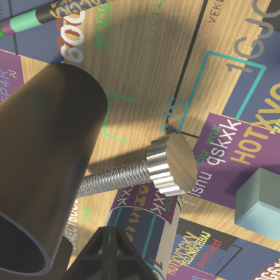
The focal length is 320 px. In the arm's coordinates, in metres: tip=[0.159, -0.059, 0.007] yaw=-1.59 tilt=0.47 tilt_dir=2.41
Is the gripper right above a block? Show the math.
Block: at (270, 205)
Where the gripper would land: (163, 92)
Error right in the picture ~ 0.076 m
Error up in the picture ~ -0.042 m
Picture right, in the arm's axes = (cos(yaw), sin(yaw)) = (cos(-1.59), sin(-1.59)) = (-0.019, -1.000)
Picture up, in the arm's axes = (-sin(yaw), cos(yaw)) = (1.000, -0.019)
Move = error right * picture right + error up * picture up = 0.076 * (-0.019, -1.000) + (-0.042) * (1.000, -0.019) = (-0.043, -0.075) m
New position = tip + move = (0.159, -0.059) + (-0.043, -0.075) = (0.116, -0.134) m
Distance to move = sqrt((-0.043)**2 + (-0.075)**2) = 0.086 m
Lined up (within 0.02 m)? 0.086 >= 0.02, so no
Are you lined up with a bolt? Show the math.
Bolt: at (162, 166)
Where the gripper would land: (163, 92)
Error right in the picture ~ 0.011 m
Error up in the picture ~ -0.027 m
Picture right, in the arm's axes = (cos(yaw), sin(yaw)) = (cos(-1.59), sin(-1.59)) = (-0.019, -1.000)
Picture up, in the arm's axes = (-sin(yaw), cos(yaw)) = (1.000, -0.019)
Move = error right * picture right + error up * picture up = 0.011 * (-0.019, -1.000) + (-0.027) * (1.000, -0.019) = (-0.027, -0.010) m
New position = tip + move = (0.159, -0.059) + (-0.027, -0.010) = (0.132, -0.069) m
Distance to move = sqrt((-0.027)**2 + (-0.010)**2) = 0.029 m
Lined up (within 0.02 m)? 0.029 >= 0.02, so no
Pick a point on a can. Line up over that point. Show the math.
Can: at (145, 231)
Where the gripper would land: (163, 92)
Error right in the picture ~ 0.008 m, after correcting for the viewing angle (in raw pixels, the point is left of the landing spot)
Error up in the picture ~ -0.076 m
Picture right, in the arm's axes = (cos(yaw), sin(yaw)) = (cos(-1.59), sin(-1.59)) = (-0.019, -1.000)
Picture up, in the arm's axes = (-sin(yaw), cos(yaw)) = (1.000, -0.019)
Move = error right * picture right + error up * picture up = 0.008 * (-0.019, -1.000) + (-0.076) * (1.000, -0.019) = (-0.076, -0.007) m
New position = tip + move = (0.159, -0.059) + (-0.076, -0.007) = (0.083, -0.066) m
Distance to move = sqrt((-0.076)**2 + (-0.007)**2) = 0.076 m
Lined up to begin with (within 0.02 m)? 0.076 >= 0.02, so no
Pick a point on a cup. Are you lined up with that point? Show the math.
Cup: at (16, 173)
Where the gripper would land: (163, 92)
Error right in the picture ~ -0.043 m
Error up in the picture ~ 0.011 m, after correcting for the viewing angle (in raw pixels, the point is below the landing spot)
Picture right, in the arm's axes = (cos(yaw), sin(yaw)) = (cos(-1.59), sin(-1.59)) = (-0.019, -1.000)
Picture up, in the arm's axes = (-sin(yaw), cos(yaw)) = (1.000, -0.019)
Move = error right * picture right + error up * picture up = -0.043 * (-0.019, -1.000) + 0.011 * (1.000, -0.019) = (0.012, 0.043) m
New position = tip + move = (0.159, -0.059) + (0.012, 0.043) = (0.171, -0.016) m
Distance to move = sqrt(0.012**2 + 0.043**2) = 0.045 m
Lined up (within 0.02 m)? 0.045 >= 0.02, so no
